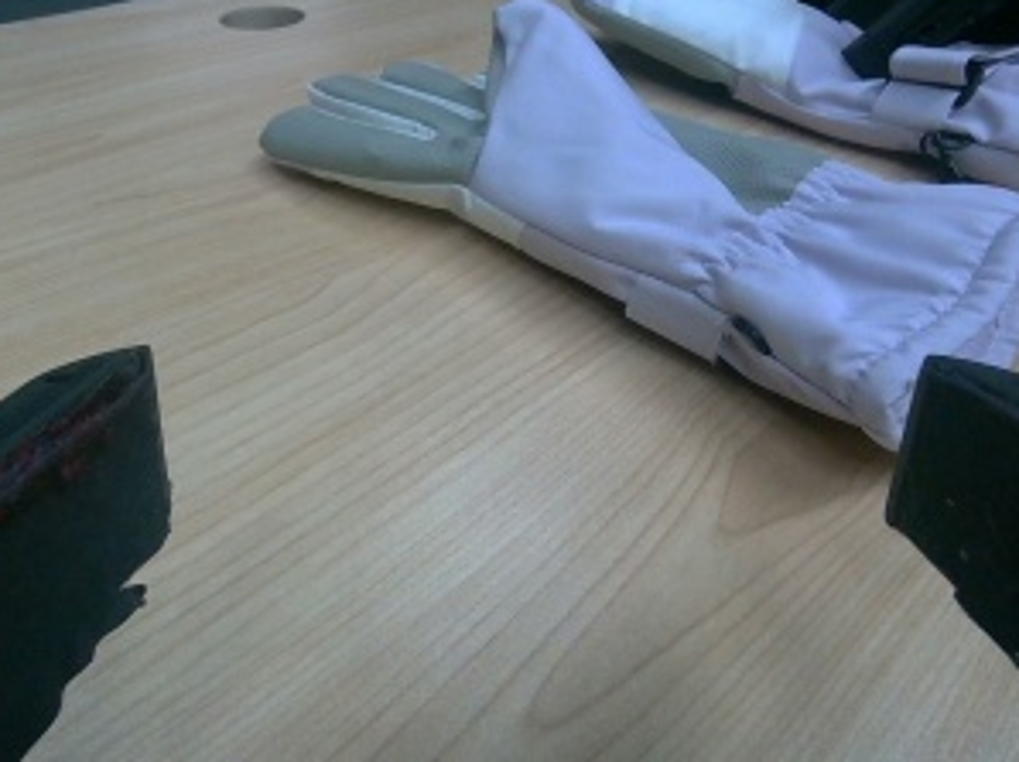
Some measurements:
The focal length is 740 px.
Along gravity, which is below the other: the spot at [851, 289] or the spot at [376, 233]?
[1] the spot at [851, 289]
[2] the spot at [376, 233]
2
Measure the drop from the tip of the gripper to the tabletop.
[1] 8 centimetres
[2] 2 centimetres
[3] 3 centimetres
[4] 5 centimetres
4
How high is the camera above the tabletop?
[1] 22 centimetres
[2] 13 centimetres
2
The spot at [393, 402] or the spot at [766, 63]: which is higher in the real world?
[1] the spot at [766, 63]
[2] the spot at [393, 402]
1
